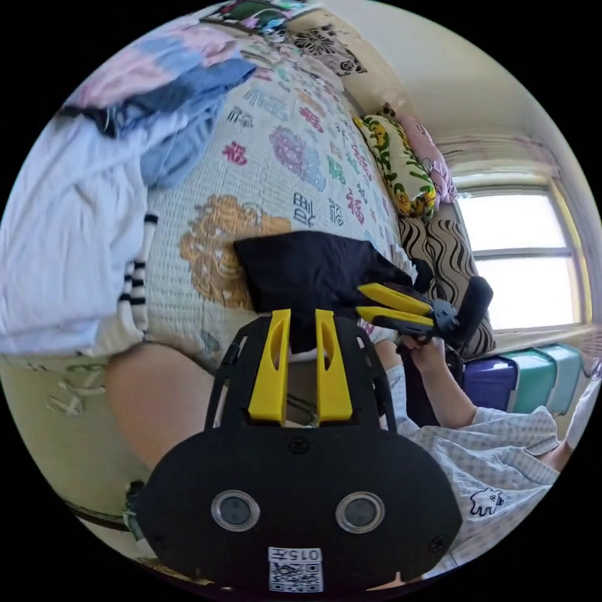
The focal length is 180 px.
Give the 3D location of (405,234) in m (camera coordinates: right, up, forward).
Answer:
(0.710, 0.509, 1.055)

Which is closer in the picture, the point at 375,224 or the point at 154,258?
the point at 154,258

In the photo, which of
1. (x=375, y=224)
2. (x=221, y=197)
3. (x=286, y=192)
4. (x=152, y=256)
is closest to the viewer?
(x=152, y=256)

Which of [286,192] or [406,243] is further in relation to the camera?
[406,243]

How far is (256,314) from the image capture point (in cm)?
22.2

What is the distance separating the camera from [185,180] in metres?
0.15

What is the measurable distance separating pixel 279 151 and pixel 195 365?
1.283 ft

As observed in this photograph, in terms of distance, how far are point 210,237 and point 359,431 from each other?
8.83 inches

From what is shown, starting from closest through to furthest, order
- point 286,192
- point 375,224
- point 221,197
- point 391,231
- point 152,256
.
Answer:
point 152,256
point 221,197
point 286,192
point 375,224
point 391,231

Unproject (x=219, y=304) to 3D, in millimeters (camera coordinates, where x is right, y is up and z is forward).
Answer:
(-97, 3, 185)

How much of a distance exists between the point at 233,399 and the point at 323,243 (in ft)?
0.98

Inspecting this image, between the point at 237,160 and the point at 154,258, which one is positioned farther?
the point at 237,160

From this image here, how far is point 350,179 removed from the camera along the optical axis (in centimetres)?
49.1

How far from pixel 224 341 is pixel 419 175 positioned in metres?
1.36

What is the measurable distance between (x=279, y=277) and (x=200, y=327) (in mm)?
120

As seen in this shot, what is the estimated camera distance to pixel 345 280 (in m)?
0.36

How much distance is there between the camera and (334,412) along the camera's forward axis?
0.06 meters

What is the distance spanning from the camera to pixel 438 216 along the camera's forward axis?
1014 millimetres

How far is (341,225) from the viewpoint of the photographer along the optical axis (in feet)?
1.34

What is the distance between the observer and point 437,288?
3.115 feet

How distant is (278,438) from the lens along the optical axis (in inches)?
1.86

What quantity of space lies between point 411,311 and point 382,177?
3.973ft

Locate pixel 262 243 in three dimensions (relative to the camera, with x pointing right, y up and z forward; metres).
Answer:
(-0.056, 0.084, 0.220)
